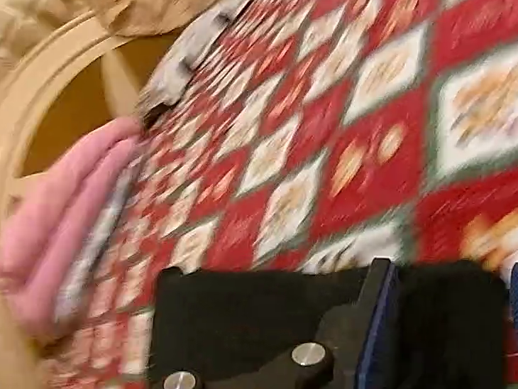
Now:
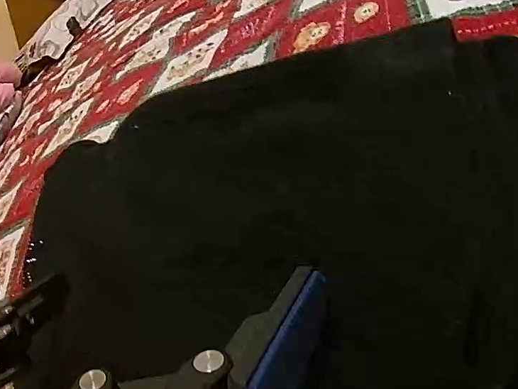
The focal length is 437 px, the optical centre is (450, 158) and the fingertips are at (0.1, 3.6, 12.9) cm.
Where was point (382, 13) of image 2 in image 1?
[401, 154]
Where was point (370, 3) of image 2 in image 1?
[397, 129]
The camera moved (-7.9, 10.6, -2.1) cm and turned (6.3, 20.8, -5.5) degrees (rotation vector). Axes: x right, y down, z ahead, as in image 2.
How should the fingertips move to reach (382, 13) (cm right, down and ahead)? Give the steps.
Match in image 1: (401, 154)
Lens distortion: small
With the camera's turn undone = (401, 154) rotated by (-6.3, -20.8, 5.5) degrees = (223, 191)
Disparity in y = 191 - 13 = 178 px
Pixels from centre = 191 - 158 = 33 px
Depth = (focal length * move down - pixels from centre * move ahead) / disparity = (437 * 10.6 - 33 * (-2.1)) / 178 = (4632.2 - (-69.3)) / 178 = 4701.5 / 178 = 26.4 cm
Right of the camera ~ -4.3 cm
Down from the camera ~ -9.2 cm
Offset = (right, down, depth) - fingertips = (-4.3, -9.2, 26.4) - (0.1, 3.6, 12.9) = (-4.4, -12.8, 13.5) cm
If I closed now, would that point be between the fingertips? no
